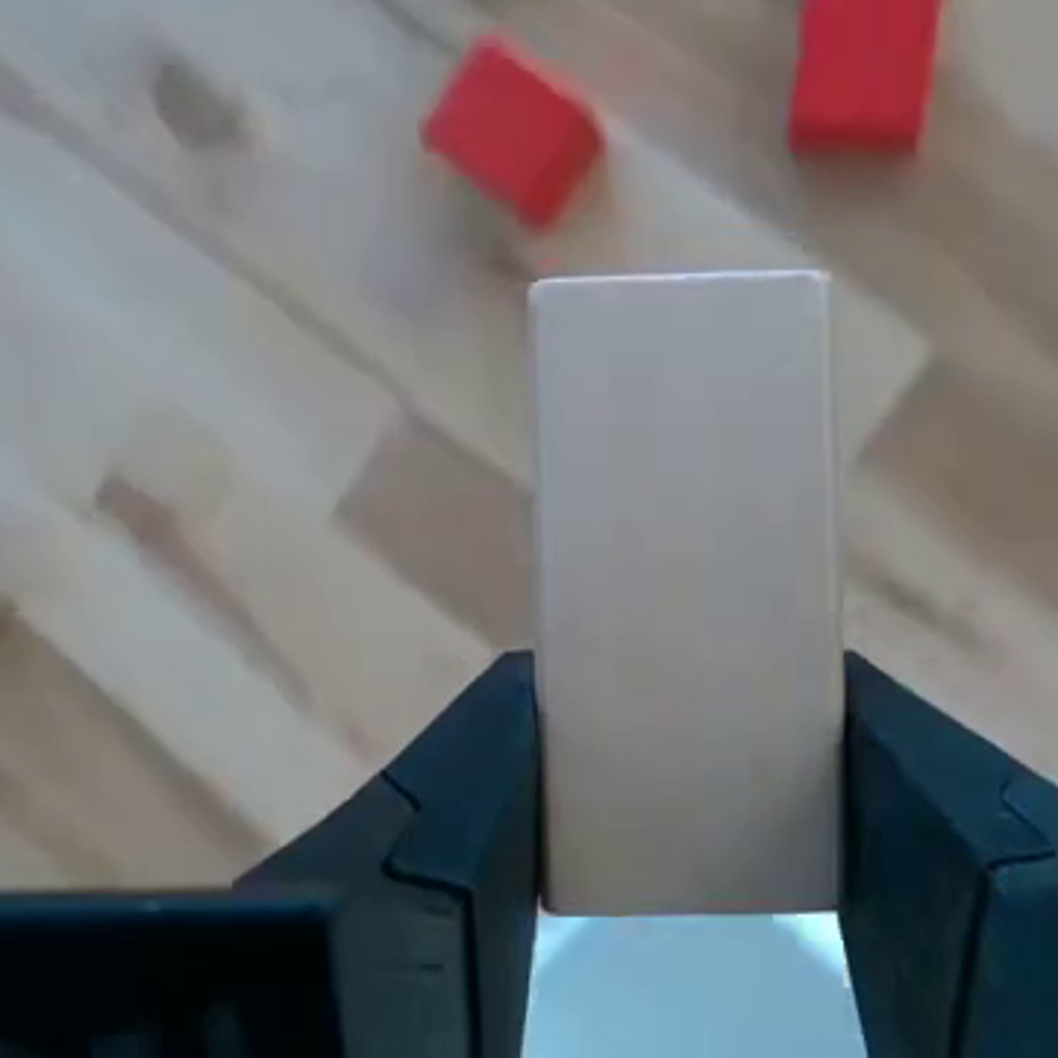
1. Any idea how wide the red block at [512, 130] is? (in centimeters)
3.9 centimetres
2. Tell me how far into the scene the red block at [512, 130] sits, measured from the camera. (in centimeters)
22.2 centimetres
